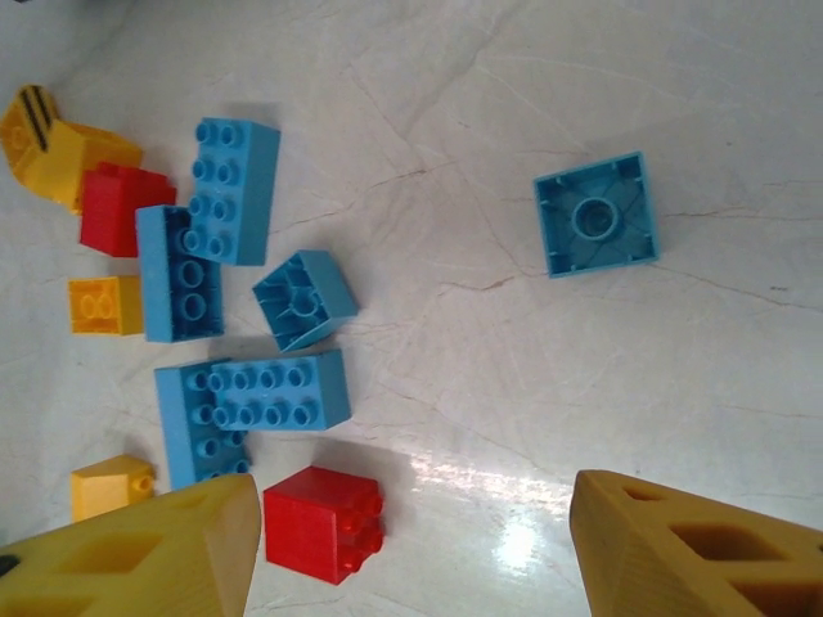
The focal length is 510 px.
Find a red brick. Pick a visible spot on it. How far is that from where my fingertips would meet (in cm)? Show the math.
Where the fingertips would meet: pixel (413, 500), depth ≈ 9.3 cm
Red brick: pixel (323, 522), depth ≈ 19.7 cm
Forward = object depth − fingertip depth = 19.7 − 9.3 = 10.4 cm
Right of the fingertips ≈ -3.4 cm
Down from the fingertips ≈ 4.8 cm
Straight-line distance = √(forward² + right² + down²) = √(10.4² + (-3.4)² + 4.8²) = 11.9 cm
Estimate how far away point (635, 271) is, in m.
0.165
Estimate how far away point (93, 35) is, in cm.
29.2
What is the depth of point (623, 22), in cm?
16.1
